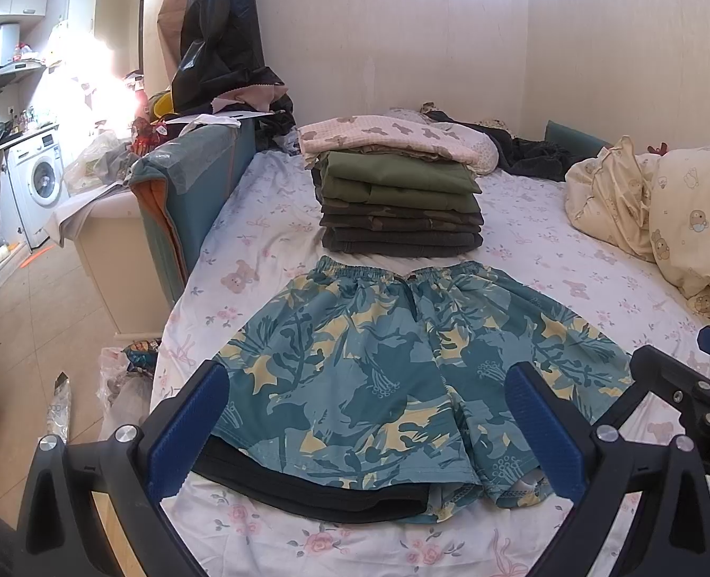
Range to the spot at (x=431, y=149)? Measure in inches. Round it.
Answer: I'd estimate 21 inches.
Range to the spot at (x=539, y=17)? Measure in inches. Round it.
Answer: I'd estimate 41 inches.
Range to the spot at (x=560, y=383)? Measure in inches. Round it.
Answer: I'd estimate 14 inches.
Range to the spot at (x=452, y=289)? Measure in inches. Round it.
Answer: I'd estimate 20 inches.
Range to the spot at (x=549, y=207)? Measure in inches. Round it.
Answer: I'd estimate 34 inches.
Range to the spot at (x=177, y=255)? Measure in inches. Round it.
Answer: I'd estimate 18 inches.
